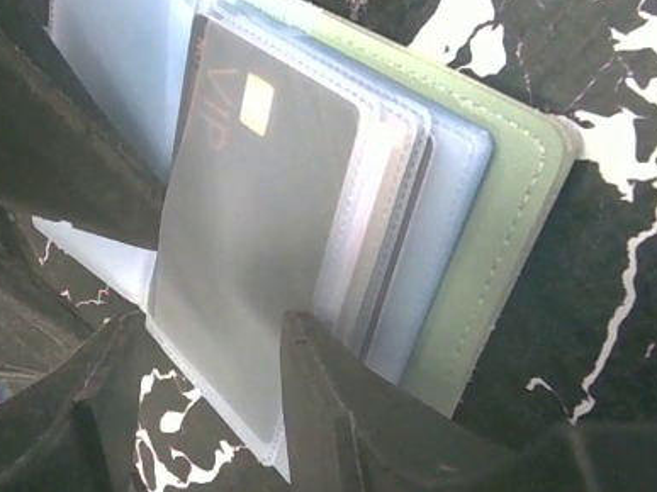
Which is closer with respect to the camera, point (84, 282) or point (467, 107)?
point (467, 107)

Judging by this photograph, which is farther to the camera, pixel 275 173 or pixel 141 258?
pixel 141 258

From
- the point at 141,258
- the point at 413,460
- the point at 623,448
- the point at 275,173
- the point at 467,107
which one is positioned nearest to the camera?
the point at 623,448

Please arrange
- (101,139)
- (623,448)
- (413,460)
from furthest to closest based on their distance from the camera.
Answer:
(101,139) → (413,460) → (623,448)

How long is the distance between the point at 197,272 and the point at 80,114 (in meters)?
0.048

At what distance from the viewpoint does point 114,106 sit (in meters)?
0.193

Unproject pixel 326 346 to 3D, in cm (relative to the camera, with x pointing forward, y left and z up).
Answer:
(12.0, 0.1, -1.6)

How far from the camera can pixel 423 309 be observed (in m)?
0.138

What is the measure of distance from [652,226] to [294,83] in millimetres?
66

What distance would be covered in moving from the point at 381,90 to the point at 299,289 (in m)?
0.044

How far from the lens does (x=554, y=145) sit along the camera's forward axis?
0.384ft

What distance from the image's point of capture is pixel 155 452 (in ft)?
0.772

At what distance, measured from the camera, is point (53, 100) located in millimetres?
167

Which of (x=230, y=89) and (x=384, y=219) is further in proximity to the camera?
(x=230, y=89)

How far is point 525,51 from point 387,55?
0.024 meters

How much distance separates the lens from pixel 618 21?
4.43 inches

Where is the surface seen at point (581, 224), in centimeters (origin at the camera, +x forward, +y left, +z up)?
(12.3, -3.9, 0.3)

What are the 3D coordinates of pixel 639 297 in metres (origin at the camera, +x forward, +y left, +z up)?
(0.120, -0.047, -0.008)

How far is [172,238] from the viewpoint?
0.593 ft

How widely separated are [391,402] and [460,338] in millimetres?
45

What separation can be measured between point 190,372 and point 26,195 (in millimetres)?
65

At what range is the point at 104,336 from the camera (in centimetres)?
12.6

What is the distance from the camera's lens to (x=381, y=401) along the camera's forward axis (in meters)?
0.096
